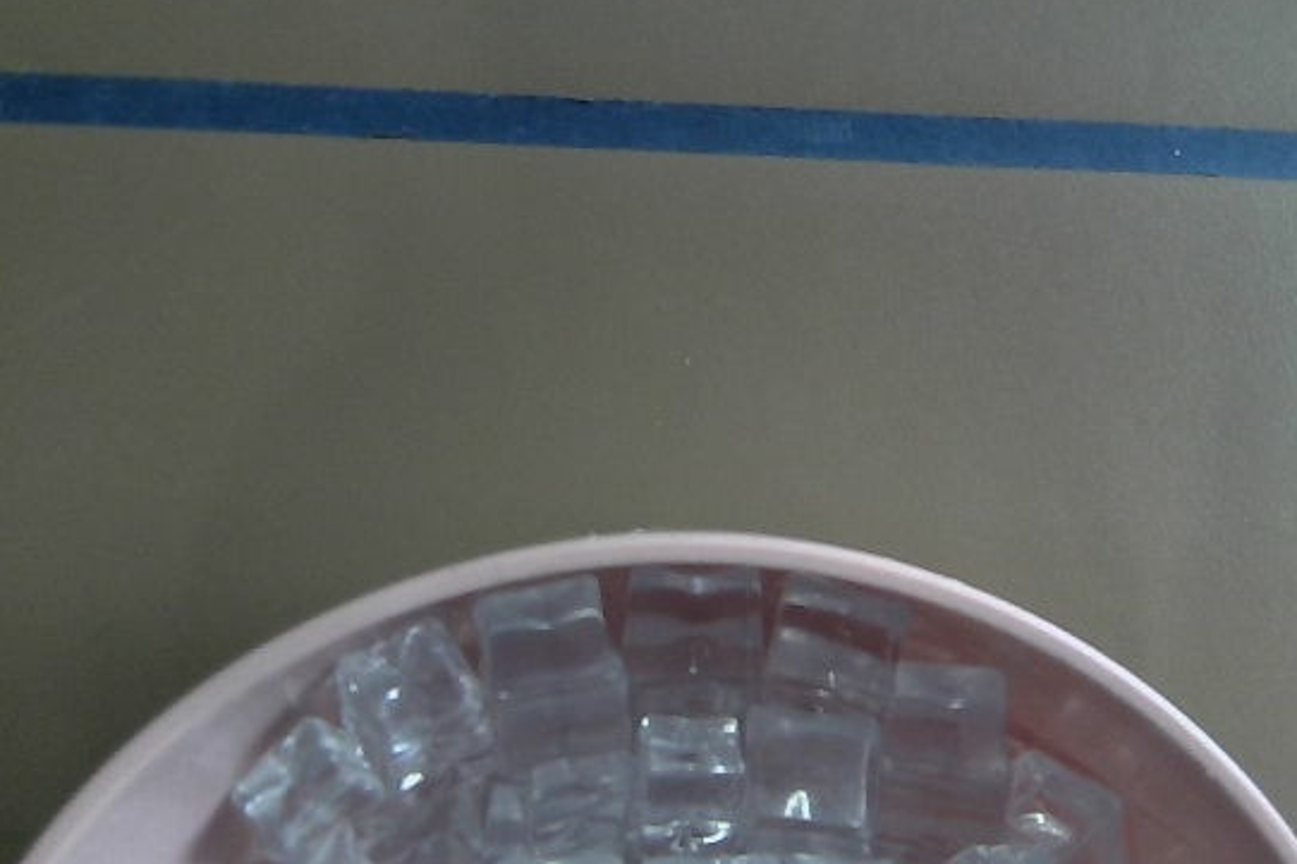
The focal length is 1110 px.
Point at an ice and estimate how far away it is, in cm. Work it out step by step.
Position in the image: (412, 700)
Opposite edges: (354, 735), (472, 676)
Size in the image = √((472 - 354)² + (735 - 676)²) = 132 px
Actual size ≈ 2.1 cm
Depth = focal length · actual size / size in the image = 1110 · 2.1 / 132 = 17.7 cm
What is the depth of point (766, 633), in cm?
19.3
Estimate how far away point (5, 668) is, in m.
0.230
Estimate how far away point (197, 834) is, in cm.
17.8
